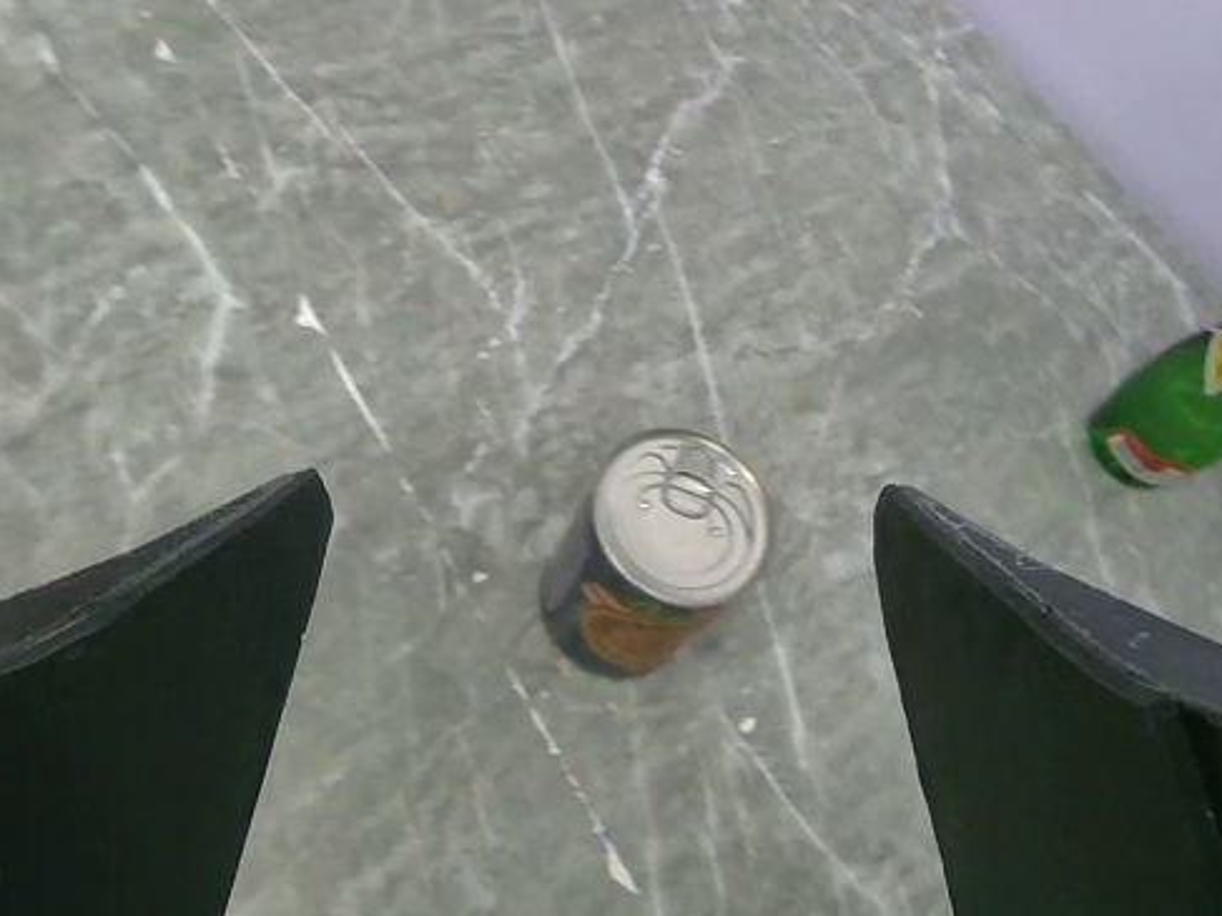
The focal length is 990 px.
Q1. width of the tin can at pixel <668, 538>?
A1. About 65 mm, judging by the image.

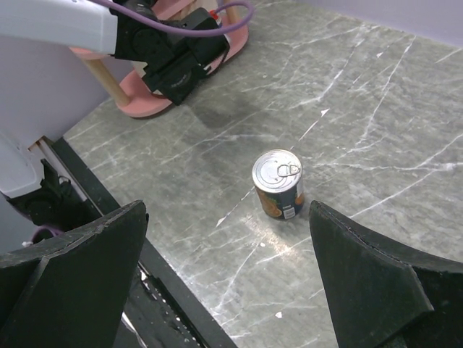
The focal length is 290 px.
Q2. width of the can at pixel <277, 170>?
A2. About 66 mm, judging by the image.

